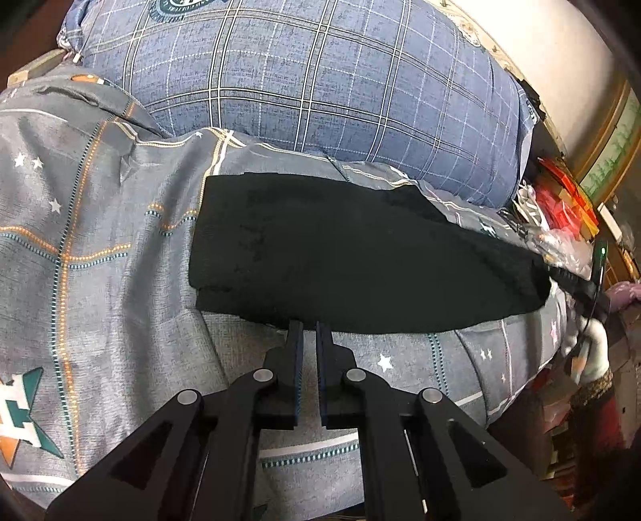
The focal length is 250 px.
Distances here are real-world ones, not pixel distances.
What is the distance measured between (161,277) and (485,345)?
379 mm

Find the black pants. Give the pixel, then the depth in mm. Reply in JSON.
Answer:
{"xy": [353, 261], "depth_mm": 232}

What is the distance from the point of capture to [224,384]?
146mm

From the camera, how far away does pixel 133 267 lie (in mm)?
153

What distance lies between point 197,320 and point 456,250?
13.06 inches

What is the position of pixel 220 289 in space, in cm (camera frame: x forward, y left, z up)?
(17.9, 6.9, -2.1)

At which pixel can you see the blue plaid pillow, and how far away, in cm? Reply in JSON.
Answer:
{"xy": [321, 76], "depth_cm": 33.2}

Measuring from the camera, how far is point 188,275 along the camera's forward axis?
0.178 metres

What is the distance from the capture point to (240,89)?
31.3 centimetres

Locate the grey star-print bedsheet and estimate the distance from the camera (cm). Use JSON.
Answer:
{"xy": [100, 257], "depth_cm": 17.2}

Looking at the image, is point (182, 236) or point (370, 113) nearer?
point (182, 236)

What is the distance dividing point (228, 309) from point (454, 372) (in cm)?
24.1

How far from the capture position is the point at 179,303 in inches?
6.54

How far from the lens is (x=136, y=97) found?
25.5 cm

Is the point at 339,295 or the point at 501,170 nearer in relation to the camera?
the point at 339,295

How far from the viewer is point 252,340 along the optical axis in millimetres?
178

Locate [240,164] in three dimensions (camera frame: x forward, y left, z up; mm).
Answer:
(307, 95, 133)

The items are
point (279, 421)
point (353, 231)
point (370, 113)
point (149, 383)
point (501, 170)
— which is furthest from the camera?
point (501, 170)

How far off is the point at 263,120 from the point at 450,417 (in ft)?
1.439

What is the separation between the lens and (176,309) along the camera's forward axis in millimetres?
164
